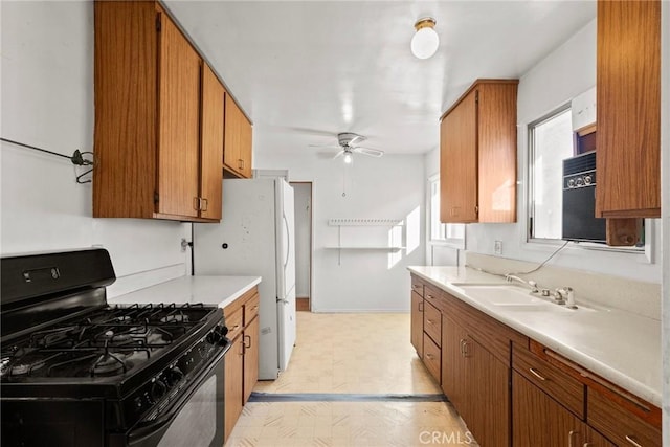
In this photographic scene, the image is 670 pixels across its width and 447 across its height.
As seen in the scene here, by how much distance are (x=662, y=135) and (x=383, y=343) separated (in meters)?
3.42

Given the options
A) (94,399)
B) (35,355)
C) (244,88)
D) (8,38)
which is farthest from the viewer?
(244,88)

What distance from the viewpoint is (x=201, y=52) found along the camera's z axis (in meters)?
2.02

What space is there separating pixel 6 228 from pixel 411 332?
3032 millimetres

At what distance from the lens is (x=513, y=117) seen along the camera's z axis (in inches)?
95.1

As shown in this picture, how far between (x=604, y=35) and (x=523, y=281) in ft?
5.14

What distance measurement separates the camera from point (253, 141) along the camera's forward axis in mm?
4027

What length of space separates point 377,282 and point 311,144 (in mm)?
2264

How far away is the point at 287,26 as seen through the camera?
5.74 feet

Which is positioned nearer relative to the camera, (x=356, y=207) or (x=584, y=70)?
(x=584, y=70)

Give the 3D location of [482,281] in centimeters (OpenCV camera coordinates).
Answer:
(111, 43, 235)

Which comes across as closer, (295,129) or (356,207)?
(295,129)

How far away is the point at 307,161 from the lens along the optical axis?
473 cm

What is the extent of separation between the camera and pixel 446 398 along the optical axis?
235 centimetres

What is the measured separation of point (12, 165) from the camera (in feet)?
3.88

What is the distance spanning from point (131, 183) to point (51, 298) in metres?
0.59

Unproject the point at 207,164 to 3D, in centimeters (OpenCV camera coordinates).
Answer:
(-88, -41, 215)

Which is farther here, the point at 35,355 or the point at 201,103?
the point at 201,103

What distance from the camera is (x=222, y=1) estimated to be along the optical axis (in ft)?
5.13

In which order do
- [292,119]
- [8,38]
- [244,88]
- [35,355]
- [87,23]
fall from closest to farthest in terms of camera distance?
1. [35,355]
2. [8,38]
3. [87,23]
4. [244,88]
5. [292,119]

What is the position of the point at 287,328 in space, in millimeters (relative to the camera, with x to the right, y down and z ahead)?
(-425, 935, 2777)

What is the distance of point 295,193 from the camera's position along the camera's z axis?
5.63 metres

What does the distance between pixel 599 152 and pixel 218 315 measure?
5.57 feet
